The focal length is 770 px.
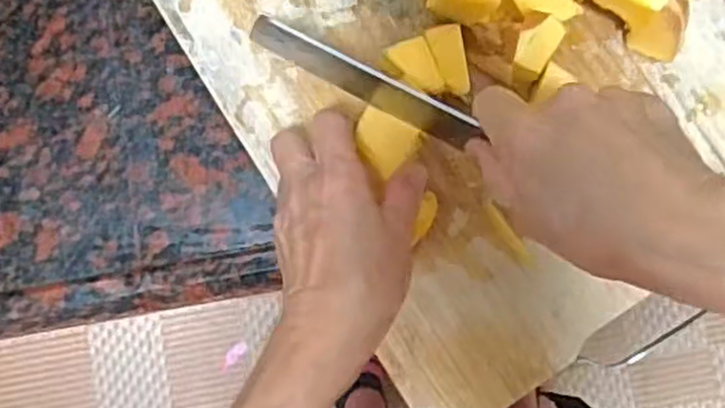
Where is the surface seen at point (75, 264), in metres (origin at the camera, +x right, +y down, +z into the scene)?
(-0.174, 0.037, 0.474)

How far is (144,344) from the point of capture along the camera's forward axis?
4.149 feet

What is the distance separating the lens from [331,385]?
33.4 cm

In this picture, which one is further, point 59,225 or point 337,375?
point 59,225

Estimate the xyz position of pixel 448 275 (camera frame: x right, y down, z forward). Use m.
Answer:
(0.050, 0.041, 0.445)

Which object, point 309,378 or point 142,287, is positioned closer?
point 309,378

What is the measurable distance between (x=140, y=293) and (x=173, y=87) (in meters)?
0.128

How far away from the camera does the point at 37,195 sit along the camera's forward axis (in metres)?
0.475

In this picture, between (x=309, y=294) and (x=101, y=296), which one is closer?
(x=309, y=294)

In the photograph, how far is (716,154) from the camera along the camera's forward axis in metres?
0.439

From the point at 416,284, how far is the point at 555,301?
8.0 cm

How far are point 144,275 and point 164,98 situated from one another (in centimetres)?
11.0

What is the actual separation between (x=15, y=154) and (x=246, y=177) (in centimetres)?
14.3

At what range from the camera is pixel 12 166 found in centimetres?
47.6

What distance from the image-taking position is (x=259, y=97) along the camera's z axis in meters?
0.452

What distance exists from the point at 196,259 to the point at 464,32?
0.210m

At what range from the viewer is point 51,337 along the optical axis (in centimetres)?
126.7

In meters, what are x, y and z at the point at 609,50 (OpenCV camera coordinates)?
(0.146, -0.091, 0.446)

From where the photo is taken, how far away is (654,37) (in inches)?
16.52

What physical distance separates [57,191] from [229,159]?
0.350ft

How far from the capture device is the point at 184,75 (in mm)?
479
